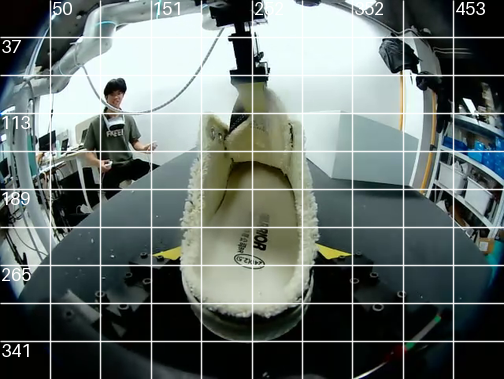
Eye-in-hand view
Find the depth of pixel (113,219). 14.4 cm
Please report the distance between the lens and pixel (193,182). 9.3 cm
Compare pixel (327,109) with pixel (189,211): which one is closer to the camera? Pixel (189,211)
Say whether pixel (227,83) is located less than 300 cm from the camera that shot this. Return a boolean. True
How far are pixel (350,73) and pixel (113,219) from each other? 191.4 cm
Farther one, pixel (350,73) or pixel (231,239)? Pixel (350,73)
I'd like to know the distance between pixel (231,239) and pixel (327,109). 159.7 cm
